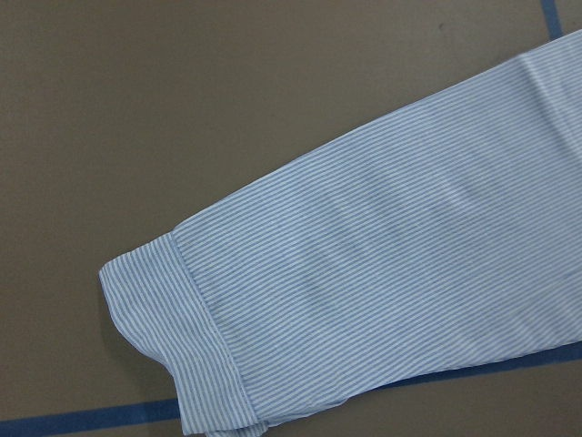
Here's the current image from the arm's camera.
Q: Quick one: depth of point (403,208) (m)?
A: 0.246 m
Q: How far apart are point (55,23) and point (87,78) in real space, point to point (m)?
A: 0.041 m
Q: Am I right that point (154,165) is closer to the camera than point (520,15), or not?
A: yes
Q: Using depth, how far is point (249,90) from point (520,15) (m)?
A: 0.190 m
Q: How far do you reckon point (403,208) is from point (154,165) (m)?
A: 0.145 m
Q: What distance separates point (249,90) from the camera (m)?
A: 0.252 m
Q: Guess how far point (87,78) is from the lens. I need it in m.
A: 0.244 m
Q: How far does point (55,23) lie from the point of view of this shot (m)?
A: 0.248 m
